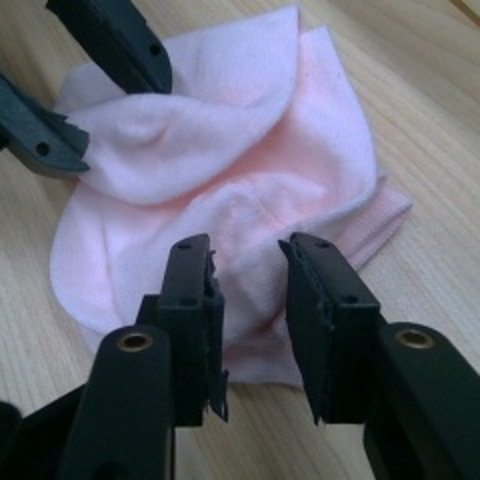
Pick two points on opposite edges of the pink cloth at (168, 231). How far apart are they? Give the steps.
True span ≈ 9.4 cm
Edges: (50, 268), (376, 168)
Apparent span = sqrt((376 - 50)^2 + (268 - 168)^2) = 341 px
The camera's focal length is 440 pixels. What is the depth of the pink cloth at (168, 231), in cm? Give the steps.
Distance from the camera = focal length * true span / apparent span = 440 * 9.4 / 341 = 12.1 cm
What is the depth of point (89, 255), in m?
0.129
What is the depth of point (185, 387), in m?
0.069
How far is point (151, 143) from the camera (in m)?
0.118
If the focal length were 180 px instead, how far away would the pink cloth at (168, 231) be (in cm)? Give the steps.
Distance from the camera = focal length * true span / apparent span = 180 * 9.4 / 341 = 5.0 cm
